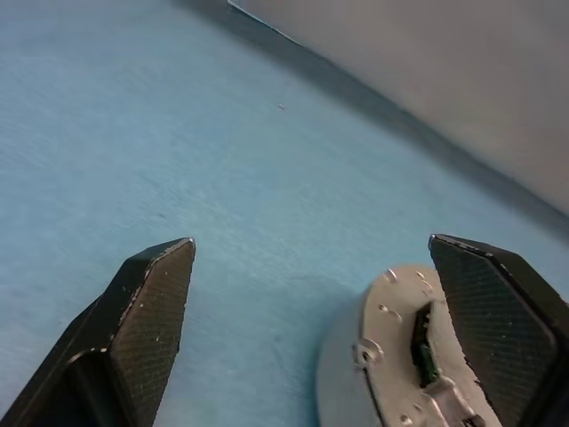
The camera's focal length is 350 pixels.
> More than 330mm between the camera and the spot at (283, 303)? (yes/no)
no
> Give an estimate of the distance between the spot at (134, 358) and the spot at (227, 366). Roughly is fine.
The direct distance between the spot at (134, 358) and the spot at (227, 366) works out to 108mm.
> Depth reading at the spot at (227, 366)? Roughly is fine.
The depth of the spot at (227, 366) is 165mm.
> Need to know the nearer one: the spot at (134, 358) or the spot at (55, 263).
Checking the spot at (134, 358) against the spot at (55, 263), the one with less depth is the spot at (134, 358).
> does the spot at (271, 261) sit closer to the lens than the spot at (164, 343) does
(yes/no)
no
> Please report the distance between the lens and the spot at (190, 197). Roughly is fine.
From the lens, the spot at (190, 197) is about 227mm away.
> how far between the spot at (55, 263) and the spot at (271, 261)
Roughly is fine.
From the spot at (55, 263) to the spot at (271, 261) it is 117mm.
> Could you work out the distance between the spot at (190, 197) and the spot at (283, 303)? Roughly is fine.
Measured point to point, the spot at (190, 197) and the spot at (283, 303) are 90mm apart.
